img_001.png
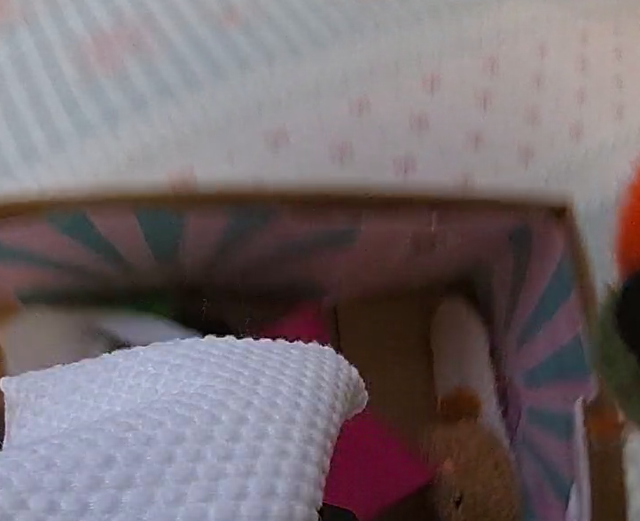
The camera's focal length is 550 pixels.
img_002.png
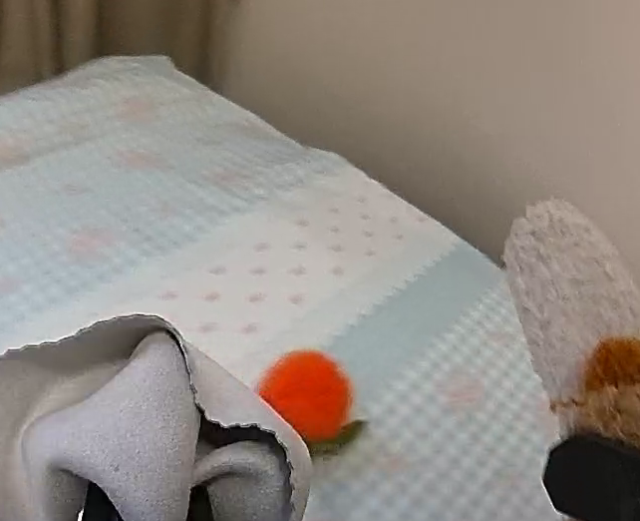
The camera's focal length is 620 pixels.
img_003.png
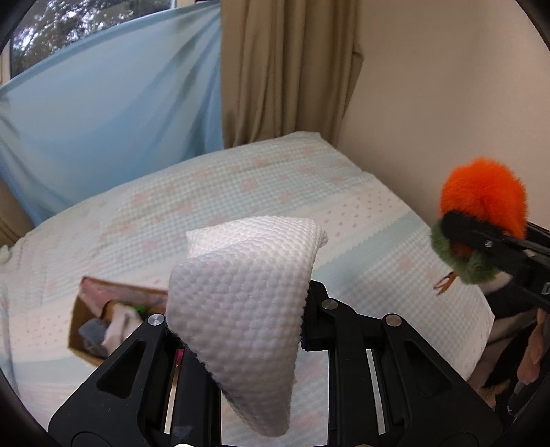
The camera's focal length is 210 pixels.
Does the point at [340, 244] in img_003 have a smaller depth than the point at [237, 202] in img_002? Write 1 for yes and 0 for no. 1
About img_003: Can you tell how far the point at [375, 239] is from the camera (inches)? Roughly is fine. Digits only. 22
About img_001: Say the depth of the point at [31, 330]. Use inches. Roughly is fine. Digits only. 9
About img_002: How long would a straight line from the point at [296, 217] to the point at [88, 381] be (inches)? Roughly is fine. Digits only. 25
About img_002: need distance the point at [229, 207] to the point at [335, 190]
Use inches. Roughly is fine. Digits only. 6
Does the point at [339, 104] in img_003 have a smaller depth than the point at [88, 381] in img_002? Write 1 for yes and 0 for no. 0
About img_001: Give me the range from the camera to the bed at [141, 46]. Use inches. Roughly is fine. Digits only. 13
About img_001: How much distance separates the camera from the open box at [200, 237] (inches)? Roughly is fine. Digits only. 9
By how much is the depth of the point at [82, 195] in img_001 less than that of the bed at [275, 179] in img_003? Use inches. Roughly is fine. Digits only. 21
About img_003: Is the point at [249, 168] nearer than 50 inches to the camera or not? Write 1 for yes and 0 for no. 1
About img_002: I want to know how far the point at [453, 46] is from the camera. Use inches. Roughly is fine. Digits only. 33
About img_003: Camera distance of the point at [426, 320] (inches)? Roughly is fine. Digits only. 15
